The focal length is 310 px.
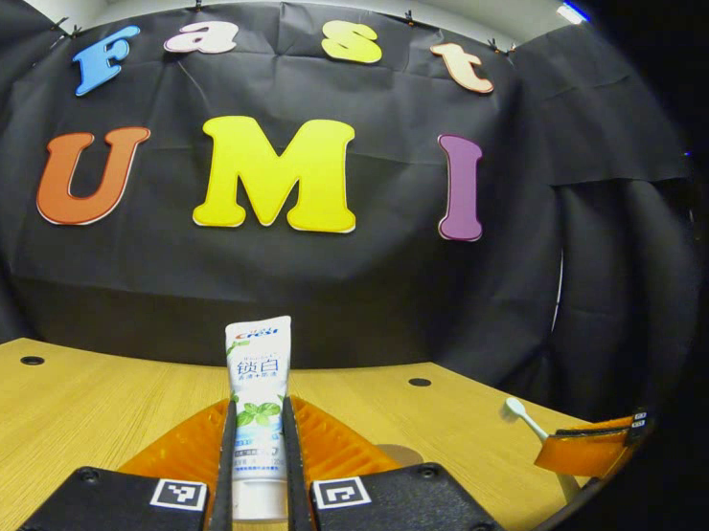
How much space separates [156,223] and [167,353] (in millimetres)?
286

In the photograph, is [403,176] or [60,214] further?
[403,176]

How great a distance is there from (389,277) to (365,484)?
1.893ft

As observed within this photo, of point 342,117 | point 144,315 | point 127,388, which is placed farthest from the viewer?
point 342,117

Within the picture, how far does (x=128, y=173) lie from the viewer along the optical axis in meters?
0.46

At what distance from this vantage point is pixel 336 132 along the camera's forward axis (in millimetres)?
612

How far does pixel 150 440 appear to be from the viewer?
22.3cm

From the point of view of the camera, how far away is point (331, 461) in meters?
0.09

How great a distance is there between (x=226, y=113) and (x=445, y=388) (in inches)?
30.03

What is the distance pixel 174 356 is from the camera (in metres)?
0.48

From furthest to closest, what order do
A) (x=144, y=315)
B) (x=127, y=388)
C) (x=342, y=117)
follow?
(x=342, y=117) → (x=144, y=315) → (x=127, y=388)

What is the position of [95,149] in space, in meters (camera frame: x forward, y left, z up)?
(0.433, 0.521, 0.301)

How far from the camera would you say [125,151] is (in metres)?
0.46

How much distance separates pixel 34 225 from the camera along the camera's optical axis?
363 millimetres

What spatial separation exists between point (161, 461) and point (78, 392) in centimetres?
37.7

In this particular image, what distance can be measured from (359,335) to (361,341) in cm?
1.6

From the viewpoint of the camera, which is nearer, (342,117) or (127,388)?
(127,388)

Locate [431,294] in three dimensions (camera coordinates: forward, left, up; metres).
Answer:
(0.692, -0.181, -0.072)

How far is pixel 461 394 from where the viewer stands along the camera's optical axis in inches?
19.68

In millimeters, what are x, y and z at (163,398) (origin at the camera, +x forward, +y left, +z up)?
(329, 254, -217)

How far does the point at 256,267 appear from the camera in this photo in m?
0.53

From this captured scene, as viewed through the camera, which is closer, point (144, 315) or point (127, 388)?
point (127, 388)

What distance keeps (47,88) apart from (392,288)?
1.08 metres
